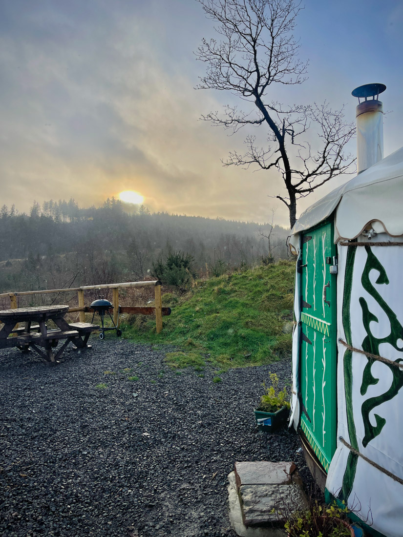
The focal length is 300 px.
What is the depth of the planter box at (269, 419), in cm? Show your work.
Edges: (254, 414), (289, 414)
True size ≈ 37.2 cm
Size in the image = 289 − 254 = 35 px
Depth = focal length × true size / size in the image = 300 × 37.2 / 35 = 318.9 cm
